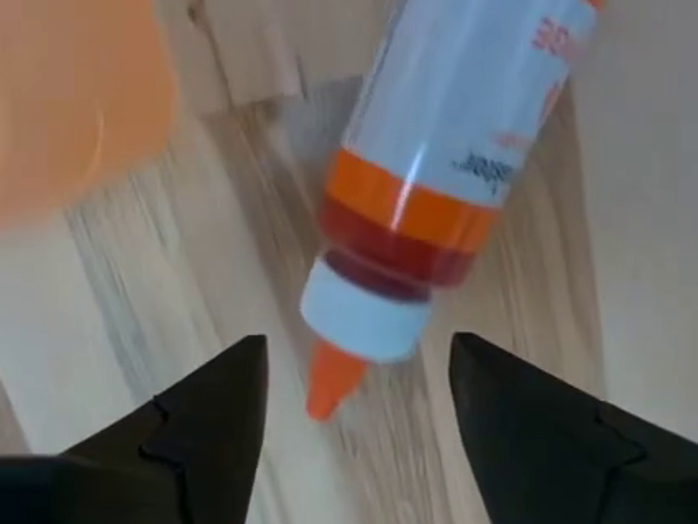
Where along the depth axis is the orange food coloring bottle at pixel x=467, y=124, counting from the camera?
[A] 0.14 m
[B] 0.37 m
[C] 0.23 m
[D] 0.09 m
[D] 0.09 m

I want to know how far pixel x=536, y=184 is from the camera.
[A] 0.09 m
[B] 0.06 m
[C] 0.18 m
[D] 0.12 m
[D] 0.12 m

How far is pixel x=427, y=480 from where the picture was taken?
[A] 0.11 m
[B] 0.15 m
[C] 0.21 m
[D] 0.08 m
[B] 0.15 m

